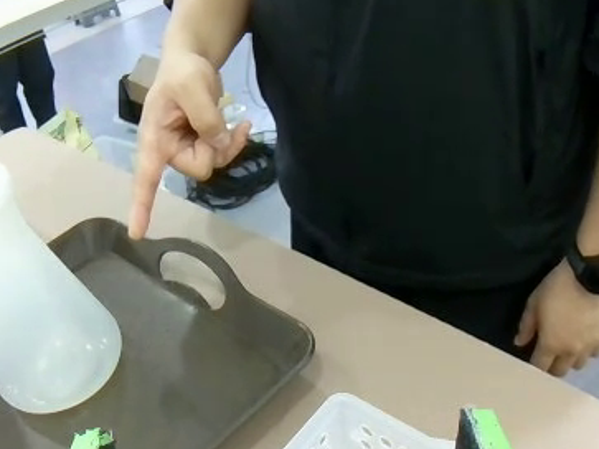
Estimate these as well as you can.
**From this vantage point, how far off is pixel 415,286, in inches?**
20.8 in, roughly.

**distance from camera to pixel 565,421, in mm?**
It's 352 mm away.

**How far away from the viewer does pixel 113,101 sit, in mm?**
Around 3023 mm.

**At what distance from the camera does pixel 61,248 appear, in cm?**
The depth is 52.5 cm.

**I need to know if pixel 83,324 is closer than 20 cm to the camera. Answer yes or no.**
no

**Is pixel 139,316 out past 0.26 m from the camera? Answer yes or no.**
yes

